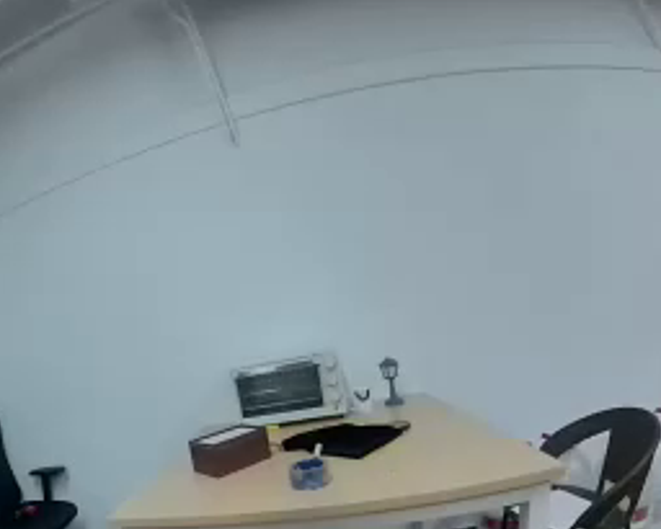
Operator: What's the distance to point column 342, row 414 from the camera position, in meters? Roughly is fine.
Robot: 1.43 m
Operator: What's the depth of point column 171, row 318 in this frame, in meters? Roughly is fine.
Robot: 1.68 m
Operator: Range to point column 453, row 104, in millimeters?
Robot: 1981 mm
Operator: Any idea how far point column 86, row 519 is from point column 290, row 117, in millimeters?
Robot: 2287 mm
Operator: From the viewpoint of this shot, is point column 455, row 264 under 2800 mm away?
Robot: Yes
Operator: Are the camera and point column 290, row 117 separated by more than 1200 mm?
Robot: Yes
